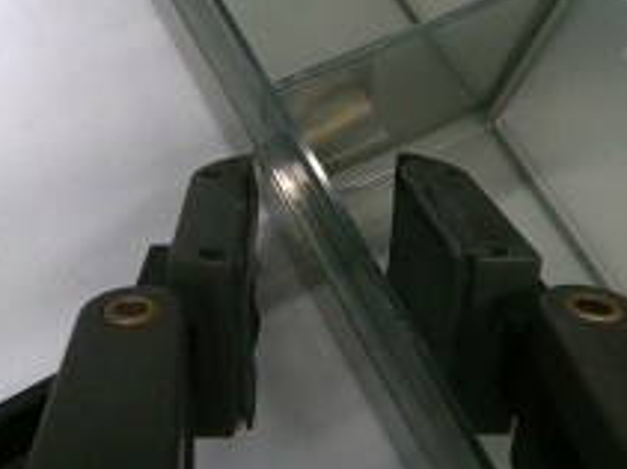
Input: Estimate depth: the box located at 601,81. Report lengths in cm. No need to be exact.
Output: 9 centimetres
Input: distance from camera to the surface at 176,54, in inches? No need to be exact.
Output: 5 inches
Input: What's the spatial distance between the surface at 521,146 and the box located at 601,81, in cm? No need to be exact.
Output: 3 centimetres
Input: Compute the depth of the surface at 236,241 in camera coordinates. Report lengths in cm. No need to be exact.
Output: 7 centimetres
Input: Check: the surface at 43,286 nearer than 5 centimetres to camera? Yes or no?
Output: no
